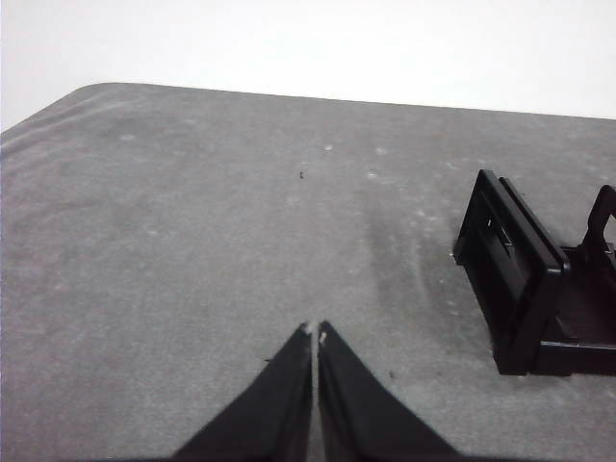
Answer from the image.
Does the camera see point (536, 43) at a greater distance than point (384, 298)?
Yes
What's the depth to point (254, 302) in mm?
300 millimetres
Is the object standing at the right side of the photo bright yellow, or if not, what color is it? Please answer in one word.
Black
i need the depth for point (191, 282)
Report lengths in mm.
313 millimetres
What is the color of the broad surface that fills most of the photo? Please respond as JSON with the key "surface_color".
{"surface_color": "grey"}
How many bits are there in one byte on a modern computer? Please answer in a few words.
Eight bits
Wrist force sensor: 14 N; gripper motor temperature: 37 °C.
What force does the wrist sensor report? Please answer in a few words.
14 N
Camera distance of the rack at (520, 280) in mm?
256 millimetres
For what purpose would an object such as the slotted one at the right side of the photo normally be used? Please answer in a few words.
Most likely holding items upright
